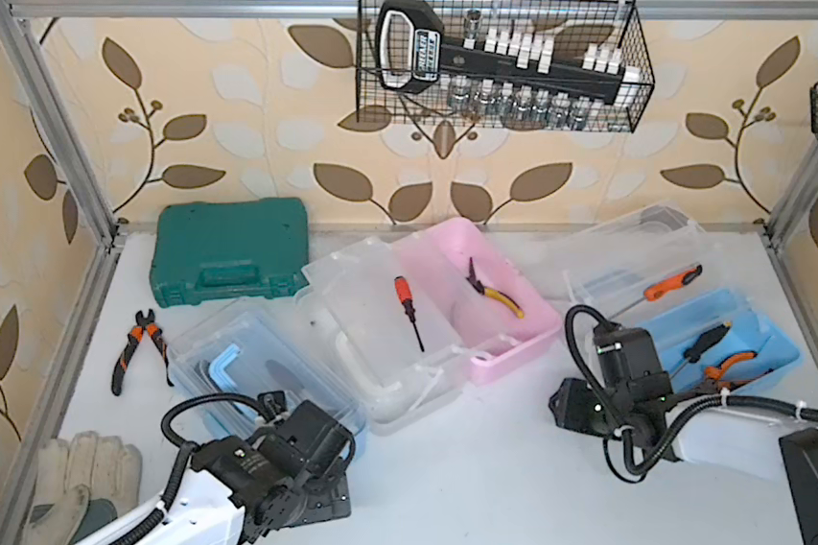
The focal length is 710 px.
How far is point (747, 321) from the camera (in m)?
1.026
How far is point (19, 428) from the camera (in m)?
1.020
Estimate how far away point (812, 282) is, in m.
1.204
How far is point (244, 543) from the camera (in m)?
0.591
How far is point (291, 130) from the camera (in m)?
1.103
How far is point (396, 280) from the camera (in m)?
0.992
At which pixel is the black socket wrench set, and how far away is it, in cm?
(494, 80), 88.2 cm
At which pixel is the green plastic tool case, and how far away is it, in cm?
(208, 250), 115.8 cm
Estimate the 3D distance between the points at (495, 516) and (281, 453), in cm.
37.6
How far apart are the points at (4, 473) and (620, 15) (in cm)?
104.5
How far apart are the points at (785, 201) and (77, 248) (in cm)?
120.3
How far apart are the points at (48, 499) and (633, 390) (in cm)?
74.4
